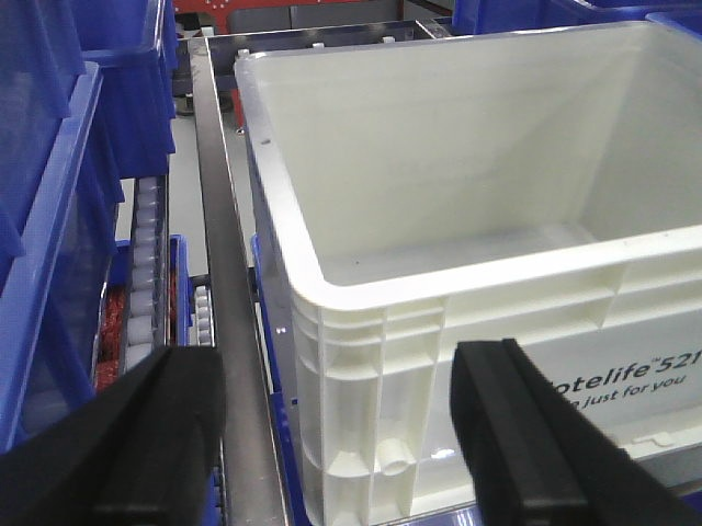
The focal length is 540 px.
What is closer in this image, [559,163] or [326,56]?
[326,56]

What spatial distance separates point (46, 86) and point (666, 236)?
1.434 ft

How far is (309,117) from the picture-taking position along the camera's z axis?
462 mm

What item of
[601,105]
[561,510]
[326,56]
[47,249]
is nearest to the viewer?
[561,510]

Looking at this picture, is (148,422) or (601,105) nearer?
(148,422)

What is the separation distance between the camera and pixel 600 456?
0.255 ft

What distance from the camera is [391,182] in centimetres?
52.5

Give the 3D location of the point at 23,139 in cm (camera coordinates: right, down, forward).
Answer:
(-21.1, -6.7, 36.7)

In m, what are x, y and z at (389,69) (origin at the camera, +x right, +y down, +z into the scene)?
(0.043, -0.142, 0.453)

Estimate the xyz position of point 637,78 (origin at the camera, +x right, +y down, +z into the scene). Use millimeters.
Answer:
(274, -147, 500)

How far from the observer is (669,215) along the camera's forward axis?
1.634ft

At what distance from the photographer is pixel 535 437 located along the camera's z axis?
0.08m

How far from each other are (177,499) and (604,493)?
0.188 ft

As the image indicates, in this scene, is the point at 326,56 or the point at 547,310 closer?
the point at 547,310

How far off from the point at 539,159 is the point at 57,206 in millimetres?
437

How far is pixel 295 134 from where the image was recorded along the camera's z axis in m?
0.47

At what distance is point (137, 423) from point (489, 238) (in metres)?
0.55

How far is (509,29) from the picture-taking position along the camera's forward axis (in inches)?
36.52

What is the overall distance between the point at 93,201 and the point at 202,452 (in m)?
0.48

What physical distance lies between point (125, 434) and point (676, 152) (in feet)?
1.72

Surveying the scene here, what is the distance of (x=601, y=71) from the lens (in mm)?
501

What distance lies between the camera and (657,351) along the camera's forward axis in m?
0.31

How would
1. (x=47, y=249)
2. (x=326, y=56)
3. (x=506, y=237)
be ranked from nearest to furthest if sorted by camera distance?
(x=47, y=249), (x=326, y=56), (x=506, y=237)
